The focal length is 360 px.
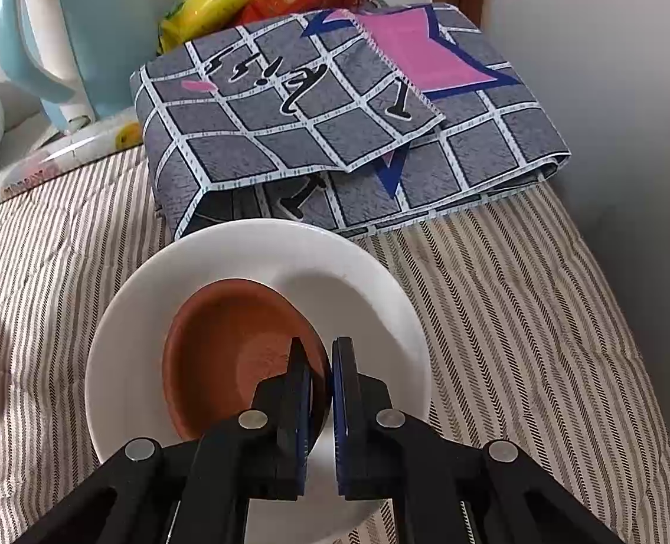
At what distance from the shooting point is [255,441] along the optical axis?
73mm

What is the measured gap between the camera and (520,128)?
0.191 meters

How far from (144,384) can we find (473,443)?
0.145m

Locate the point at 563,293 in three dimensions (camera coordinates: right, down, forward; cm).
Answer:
(13.4, 1.4, 18.3)

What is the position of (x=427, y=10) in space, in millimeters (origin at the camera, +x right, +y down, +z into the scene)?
(77, -210, 232)

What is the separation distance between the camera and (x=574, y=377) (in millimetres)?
158

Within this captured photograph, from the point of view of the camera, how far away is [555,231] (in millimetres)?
204

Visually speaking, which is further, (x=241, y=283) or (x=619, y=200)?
(x=619, y=200)

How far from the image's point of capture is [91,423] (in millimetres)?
99

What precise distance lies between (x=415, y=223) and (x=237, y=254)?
0.366ft

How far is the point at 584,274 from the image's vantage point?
7.40 inches

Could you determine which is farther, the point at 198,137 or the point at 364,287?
the point at 198,137

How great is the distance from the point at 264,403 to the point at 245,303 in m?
0.047

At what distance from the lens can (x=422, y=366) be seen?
0.358 feet

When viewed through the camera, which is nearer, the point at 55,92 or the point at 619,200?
the point at 55,92

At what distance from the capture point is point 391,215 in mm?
208

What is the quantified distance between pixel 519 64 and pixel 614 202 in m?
0.200

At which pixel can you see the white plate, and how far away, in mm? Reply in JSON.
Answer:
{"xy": [344, 278], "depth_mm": 136}
